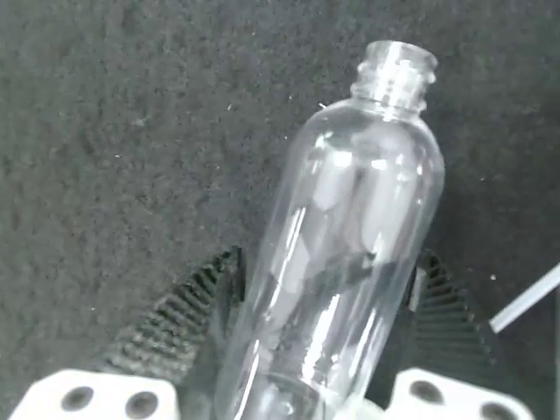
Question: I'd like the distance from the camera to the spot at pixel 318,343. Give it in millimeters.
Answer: 129 mm

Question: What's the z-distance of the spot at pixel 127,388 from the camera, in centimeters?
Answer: 9.2 cm

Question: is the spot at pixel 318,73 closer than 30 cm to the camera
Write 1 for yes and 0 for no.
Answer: 1

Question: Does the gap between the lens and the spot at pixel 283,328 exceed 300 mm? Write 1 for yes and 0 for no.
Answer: 0

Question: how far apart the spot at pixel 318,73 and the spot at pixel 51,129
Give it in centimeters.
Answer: 10.2 cm

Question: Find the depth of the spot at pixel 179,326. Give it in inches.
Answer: 4.5 in

